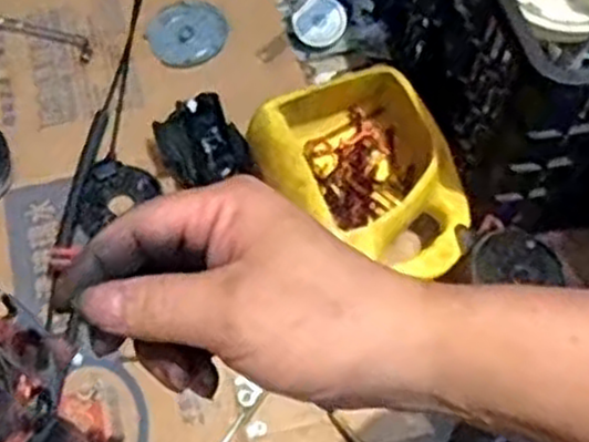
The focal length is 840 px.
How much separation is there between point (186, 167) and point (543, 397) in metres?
0.633

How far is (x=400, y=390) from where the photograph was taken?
30.2 cm

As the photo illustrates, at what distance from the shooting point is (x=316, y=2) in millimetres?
1027

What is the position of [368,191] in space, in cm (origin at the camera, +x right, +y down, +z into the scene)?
(7.8, -3.3, 91.1)

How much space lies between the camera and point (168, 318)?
11.42 inches

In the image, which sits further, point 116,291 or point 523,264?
point 523,264

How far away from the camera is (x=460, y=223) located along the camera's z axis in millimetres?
867

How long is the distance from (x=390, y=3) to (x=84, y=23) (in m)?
0.386

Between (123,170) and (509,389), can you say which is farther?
(123,170)

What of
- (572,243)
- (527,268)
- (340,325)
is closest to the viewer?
(340,325)

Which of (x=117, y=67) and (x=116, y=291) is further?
(x=117, y=67)

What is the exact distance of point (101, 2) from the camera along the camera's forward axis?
105.4cm

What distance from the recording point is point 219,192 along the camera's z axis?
1.008ft

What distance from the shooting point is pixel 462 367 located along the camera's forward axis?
0.976 ft

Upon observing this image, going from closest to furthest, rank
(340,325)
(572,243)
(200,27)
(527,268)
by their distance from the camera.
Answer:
(340,325)
(527,268)
(572,243)
(200,27)

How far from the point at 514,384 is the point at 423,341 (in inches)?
1.35

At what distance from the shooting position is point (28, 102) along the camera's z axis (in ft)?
3.224

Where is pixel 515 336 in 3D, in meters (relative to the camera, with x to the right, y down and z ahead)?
(0.074, 0.038, 0.297)

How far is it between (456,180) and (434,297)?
1.976 ft

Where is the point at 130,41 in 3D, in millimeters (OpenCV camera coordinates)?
(-206, -225, 1030)

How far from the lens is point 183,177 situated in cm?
90.2

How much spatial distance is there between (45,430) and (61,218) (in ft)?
2.090

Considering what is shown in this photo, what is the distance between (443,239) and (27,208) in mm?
449
